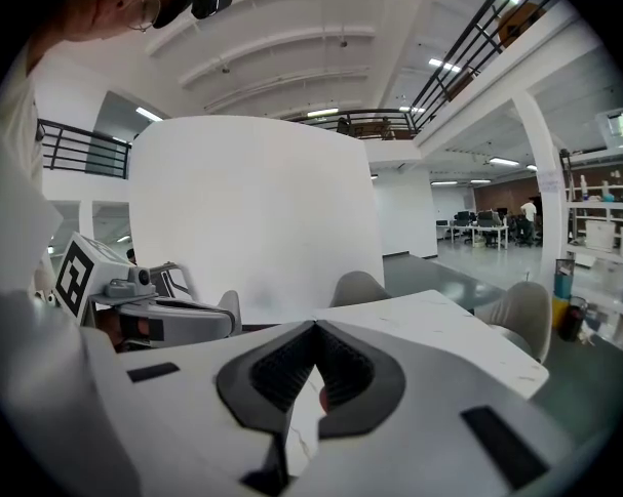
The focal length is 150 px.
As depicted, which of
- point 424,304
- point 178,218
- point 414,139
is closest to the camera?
point 424,304

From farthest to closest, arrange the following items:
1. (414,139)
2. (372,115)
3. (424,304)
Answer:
(372,115), (414,139), (424,304)

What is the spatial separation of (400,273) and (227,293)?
3078 mm

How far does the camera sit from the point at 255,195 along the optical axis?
62.78 inches

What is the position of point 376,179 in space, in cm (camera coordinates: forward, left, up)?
(401.3, -183.7, 195.7)

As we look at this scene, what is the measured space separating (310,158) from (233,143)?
3.204 ft

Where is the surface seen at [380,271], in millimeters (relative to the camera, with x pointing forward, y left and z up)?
(1578, -739, -243)

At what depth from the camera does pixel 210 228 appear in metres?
1.694

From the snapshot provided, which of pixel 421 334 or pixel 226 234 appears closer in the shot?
pixel 421 334

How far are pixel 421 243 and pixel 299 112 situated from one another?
22.486ft

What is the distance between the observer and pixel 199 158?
158.5 cm

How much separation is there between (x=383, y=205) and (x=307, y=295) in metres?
3.619

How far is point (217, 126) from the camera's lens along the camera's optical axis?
1526 mm

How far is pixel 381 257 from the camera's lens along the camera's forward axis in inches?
61.42

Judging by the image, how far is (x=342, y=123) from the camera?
301.0 cm

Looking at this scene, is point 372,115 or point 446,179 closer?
point 372,115

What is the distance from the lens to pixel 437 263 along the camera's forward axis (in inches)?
120.54

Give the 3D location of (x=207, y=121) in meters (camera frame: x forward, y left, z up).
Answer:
(1.521, 1.416, 1.735)

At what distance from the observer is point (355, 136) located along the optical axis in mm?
3164

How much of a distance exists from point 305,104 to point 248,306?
7305mm

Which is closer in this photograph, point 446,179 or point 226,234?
point 226,234

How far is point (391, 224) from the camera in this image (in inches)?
161.69

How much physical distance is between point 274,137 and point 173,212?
5.501 ft
